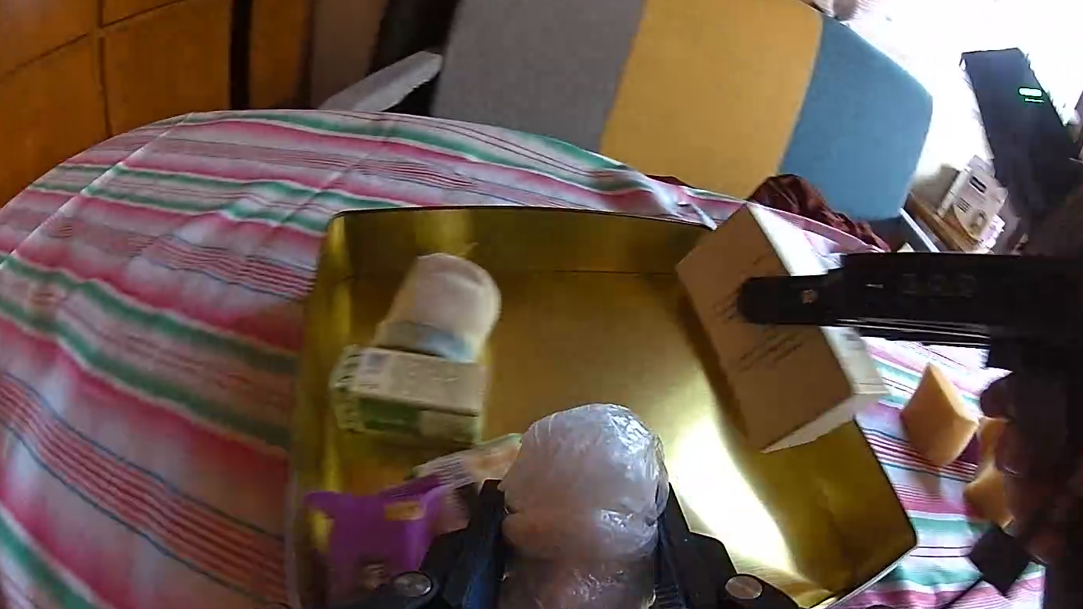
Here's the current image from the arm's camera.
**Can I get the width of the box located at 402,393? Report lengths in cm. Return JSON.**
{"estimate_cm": 3.9}

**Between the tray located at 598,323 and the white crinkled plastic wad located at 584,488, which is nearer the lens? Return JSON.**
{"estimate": "white crinkled plastic wad"}

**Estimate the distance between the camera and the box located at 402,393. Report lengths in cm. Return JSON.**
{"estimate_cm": 20.5}

